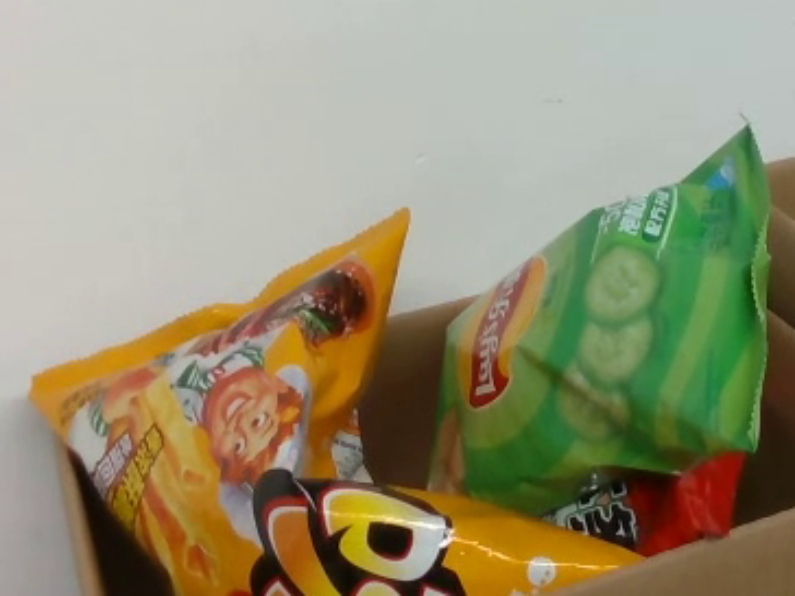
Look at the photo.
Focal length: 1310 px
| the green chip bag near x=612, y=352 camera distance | 45 centimeters |
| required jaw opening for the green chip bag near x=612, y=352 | 9 centimeters |
